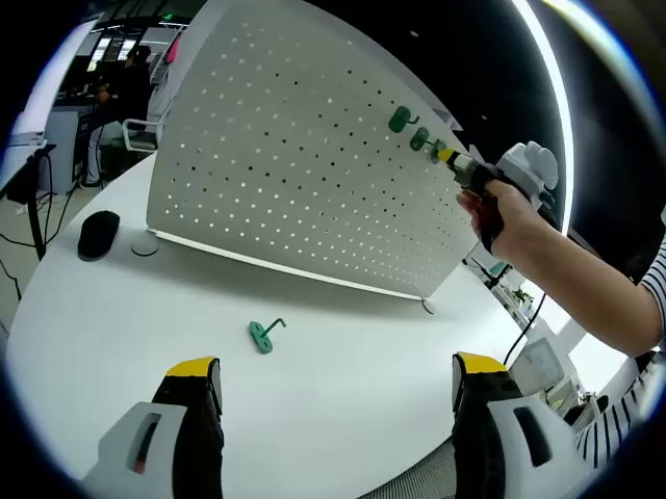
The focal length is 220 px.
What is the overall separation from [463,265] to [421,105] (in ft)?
5.985

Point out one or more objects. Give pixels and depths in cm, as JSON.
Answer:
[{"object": "white tabletop", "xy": [344, 406], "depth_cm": 23.2}, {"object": "upright perforated mounting plate", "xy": [301, 166], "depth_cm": 28.6}, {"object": "loose hook", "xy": [265, 333], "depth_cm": 24.9}]

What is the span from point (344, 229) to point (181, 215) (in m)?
0.269

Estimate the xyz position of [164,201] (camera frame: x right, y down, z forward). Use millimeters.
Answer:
(-248, -80, 244)

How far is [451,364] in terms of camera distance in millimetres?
420

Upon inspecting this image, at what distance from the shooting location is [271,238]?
343 mm

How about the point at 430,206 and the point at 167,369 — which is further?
the point at 430,206

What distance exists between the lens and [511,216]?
171 mm

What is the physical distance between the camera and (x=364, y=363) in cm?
31.2

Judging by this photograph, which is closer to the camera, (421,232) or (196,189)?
(196,189)

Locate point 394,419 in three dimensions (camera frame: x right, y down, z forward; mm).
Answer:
(86, 233, 242)

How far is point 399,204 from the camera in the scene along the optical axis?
37.4 cm

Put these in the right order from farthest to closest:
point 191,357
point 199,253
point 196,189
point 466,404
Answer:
1. point 199,253
2. point 196,189
3. point 191,357
4. point 466,404

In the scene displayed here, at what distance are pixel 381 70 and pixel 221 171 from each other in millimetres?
262

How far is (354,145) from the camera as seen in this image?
285mm

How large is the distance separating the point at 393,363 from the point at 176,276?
37.2cm

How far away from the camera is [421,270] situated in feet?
1.712

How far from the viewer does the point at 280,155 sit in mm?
267
